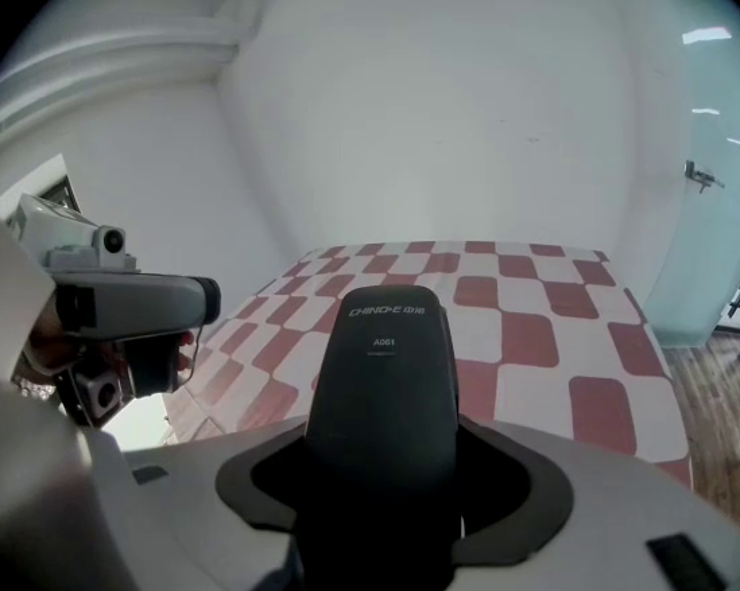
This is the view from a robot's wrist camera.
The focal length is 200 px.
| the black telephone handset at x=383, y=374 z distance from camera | 9.4 centimetres |
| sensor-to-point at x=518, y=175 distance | 66.9 centimetres |
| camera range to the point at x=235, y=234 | 125.8 centimetres |
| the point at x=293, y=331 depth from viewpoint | 33.4 centimetres |
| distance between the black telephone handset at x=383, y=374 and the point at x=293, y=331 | 27.7 centimetres |
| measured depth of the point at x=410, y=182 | 90.3 centimetres |
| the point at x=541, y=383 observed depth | 14.7 centimetres |
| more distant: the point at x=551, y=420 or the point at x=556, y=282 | the point at x=556, y=282 |
